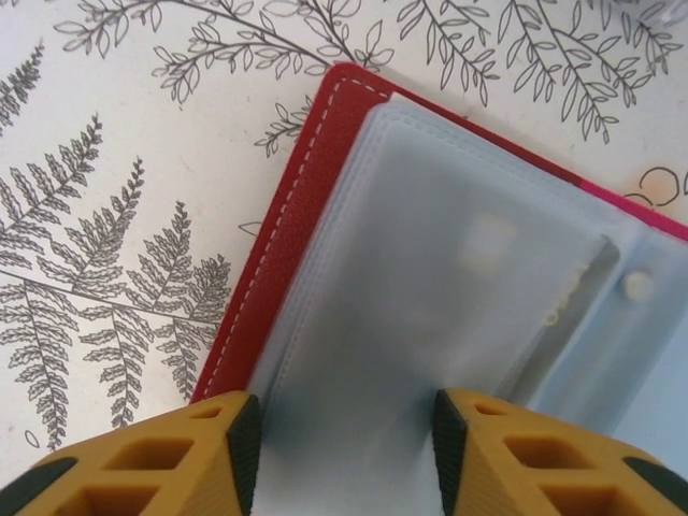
Estimate the distance from the camera to the surface at (376, 280). 3.3 inches
From the camera, how far is the red card holder @ (274, 247)? 3.4 inches
For this photo, is the surface at (520, 459) or the surface at (665, 345) closer to the camera? The surface at (520, 459)
How far away from the viewer does the surface at (61, 475) sit? 2.3 inches
Range to the surface at (438, 261)? 3.2 inches
the surface at (500, 439) vs the surface at (649, 299), which is further away The surface at (649, 299)
In the actual world, the surface at (61, 475) is how far from the surface at (438, 261)? 2.7 inches
